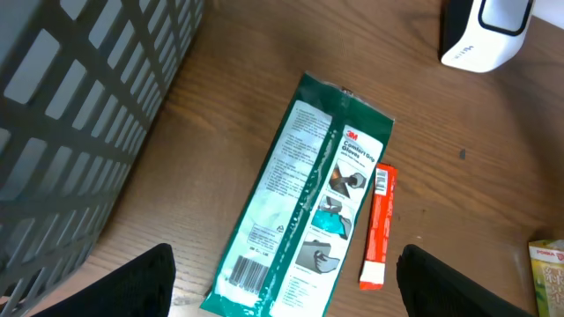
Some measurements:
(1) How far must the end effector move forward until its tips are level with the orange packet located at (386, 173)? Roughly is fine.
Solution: 10 inches
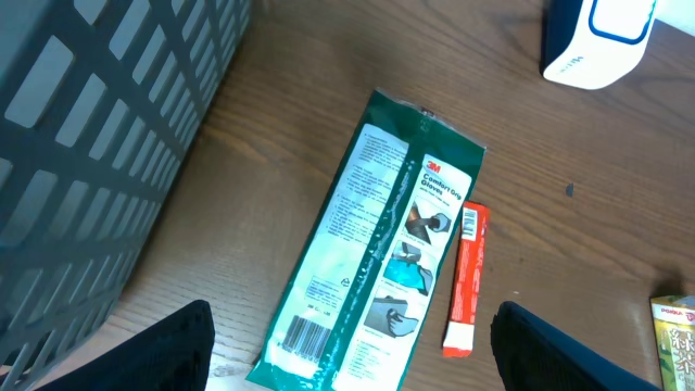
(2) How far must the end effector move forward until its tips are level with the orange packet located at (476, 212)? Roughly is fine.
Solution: 10 inches
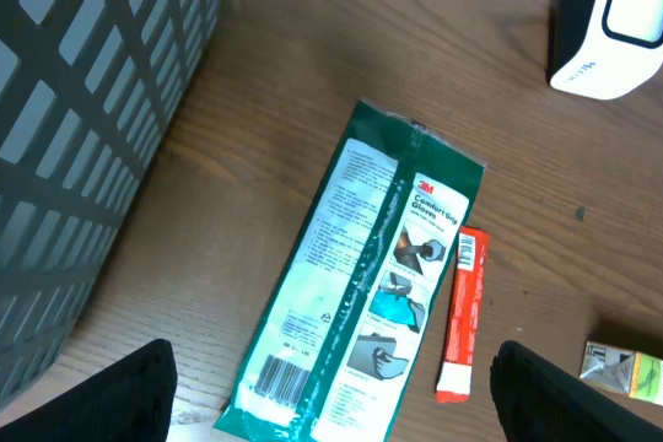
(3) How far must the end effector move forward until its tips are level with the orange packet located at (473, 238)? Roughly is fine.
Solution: 10 inches
